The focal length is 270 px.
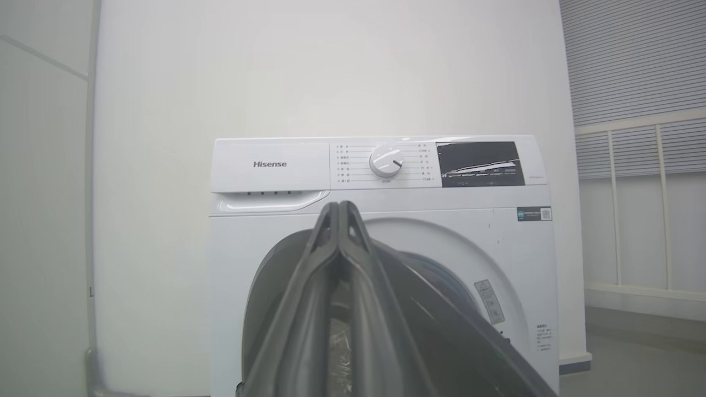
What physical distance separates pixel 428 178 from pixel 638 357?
152.8 centimetres

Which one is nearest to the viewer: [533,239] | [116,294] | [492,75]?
[533,239]

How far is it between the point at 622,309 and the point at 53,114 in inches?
109.12

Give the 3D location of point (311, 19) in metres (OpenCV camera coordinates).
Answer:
(-0.164, -0.725, 1.124)

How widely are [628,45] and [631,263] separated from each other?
1206mm

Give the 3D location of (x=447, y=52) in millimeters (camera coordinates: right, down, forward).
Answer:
(417, -604, 1159)

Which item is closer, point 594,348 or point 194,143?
point 194,143

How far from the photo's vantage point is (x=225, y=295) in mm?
437

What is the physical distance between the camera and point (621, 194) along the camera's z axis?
1.448 metres

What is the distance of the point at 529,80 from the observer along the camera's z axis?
1.179 meters

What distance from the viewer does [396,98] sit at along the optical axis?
44.42 inches

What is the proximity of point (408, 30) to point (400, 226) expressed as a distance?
1.030m

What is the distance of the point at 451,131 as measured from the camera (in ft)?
3.724

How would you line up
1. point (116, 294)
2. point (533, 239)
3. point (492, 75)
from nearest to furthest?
point (533, 239)
point (116, 294)
point (492, 75)

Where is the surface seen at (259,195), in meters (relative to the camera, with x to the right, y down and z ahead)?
(-0.155, 0.006, 0.461)

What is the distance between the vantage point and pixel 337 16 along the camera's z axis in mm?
1134

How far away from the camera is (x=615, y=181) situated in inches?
58.35

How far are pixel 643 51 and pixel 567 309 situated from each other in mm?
1417

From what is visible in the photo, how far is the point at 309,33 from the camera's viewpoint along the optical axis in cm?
111.9

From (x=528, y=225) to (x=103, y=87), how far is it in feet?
4.891

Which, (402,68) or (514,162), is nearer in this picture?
(514,162)

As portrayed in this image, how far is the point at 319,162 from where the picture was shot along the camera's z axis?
47.7cm

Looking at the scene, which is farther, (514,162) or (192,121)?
(192,121)
